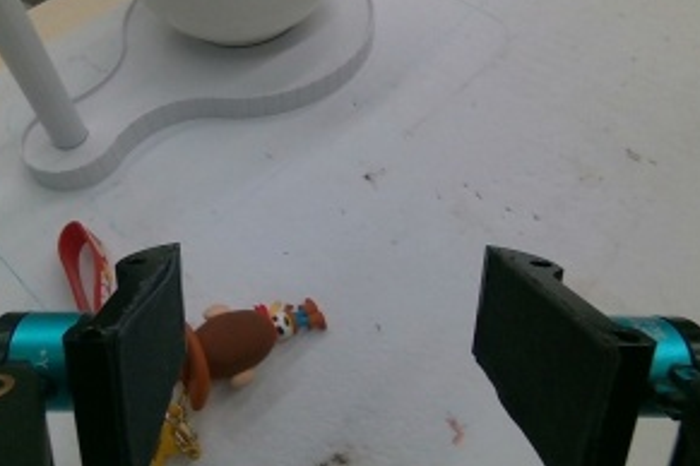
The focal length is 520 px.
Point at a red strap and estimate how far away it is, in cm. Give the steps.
Pixel: (82, 258)
Endpoints: (66, 272), (107, 258)
Size in the image = sqrt((107 - 66)**2 + (272 - 258)**2) = 43 px
Actual size ~ 2.0 cm
Distance = focal length * actual size / size in the image = 520 * 2.0 / 43 = 24.2 cm
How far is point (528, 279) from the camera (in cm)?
8.9
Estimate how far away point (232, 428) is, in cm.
21.9
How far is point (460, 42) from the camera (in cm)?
34.1
